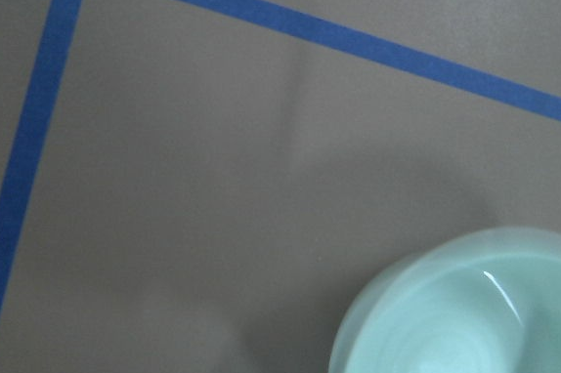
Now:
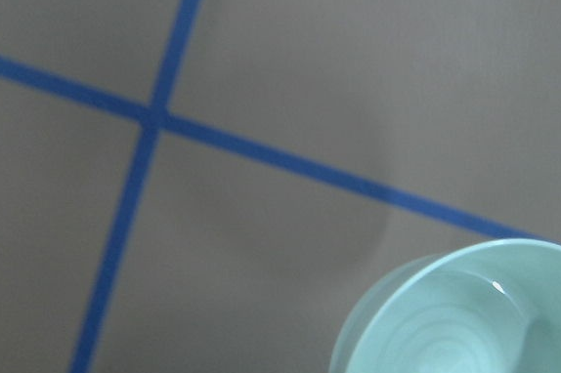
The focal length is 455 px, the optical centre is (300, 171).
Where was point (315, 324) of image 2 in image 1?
[322, 238]
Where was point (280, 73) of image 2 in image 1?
out of view
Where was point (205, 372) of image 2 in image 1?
[163, 311]
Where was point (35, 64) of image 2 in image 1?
out of view
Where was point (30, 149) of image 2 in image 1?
out of view
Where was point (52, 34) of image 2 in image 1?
out of view
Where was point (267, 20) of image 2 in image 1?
out of view
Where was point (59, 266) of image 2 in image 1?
out of view
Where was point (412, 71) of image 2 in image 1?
out of view
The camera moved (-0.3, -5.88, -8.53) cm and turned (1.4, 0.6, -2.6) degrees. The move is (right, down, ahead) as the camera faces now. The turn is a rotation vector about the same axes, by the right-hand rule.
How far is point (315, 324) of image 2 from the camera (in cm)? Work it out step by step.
Same point in image 1: (322, 238)
Lens distortion: small
Corrected for the turn = (322, 238) rotated by (-1.4, -0.6, 2.6) degrees = (314, 250)
Disparity in y = 250 − 324 = -74 px
Pixels from centre = 250 − 171 = 79 px
Depth = (focal length × move down − pixels from centre × move ahead) / disparity = (455 × (-5.88) − 79 × (-8.53)) / (-74) = (-2675.4 − (-673.87)) / (-74) = -2001.53 / (-74) = 27.0 cm
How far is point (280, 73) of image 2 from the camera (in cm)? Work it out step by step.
Same point in image 1: out of view, so can't triangulate
Depth by eye ≈ 26.1 cm
